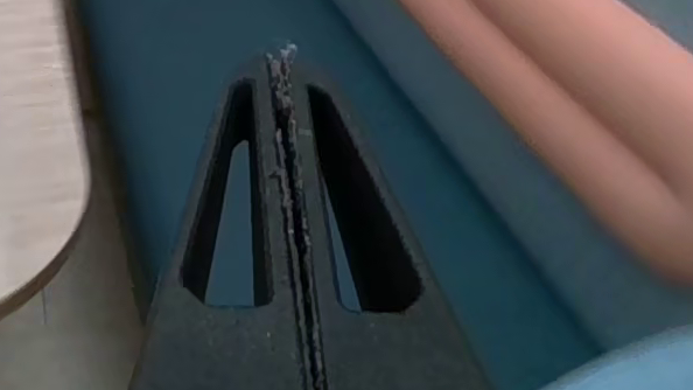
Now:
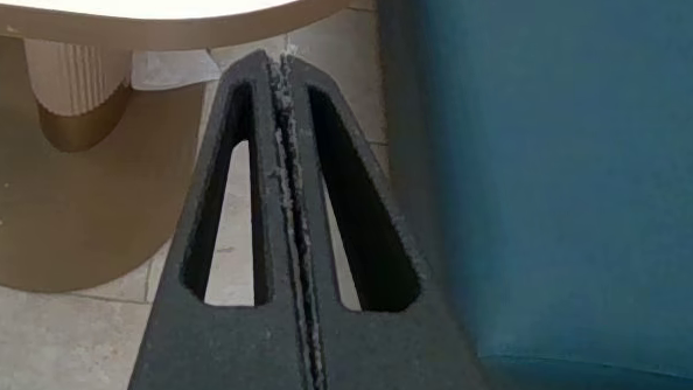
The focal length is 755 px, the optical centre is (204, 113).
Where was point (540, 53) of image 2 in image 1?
[232, 237]
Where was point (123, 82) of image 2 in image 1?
out of view
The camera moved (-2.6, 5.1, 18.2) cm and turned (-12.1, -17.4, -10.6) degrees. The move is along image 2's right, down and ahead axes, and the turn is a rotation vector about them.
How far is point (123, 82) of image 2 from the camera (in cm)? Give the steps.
Match in image 1: out of view, so can't triangulate
Estimated depth: about 117.9 cm
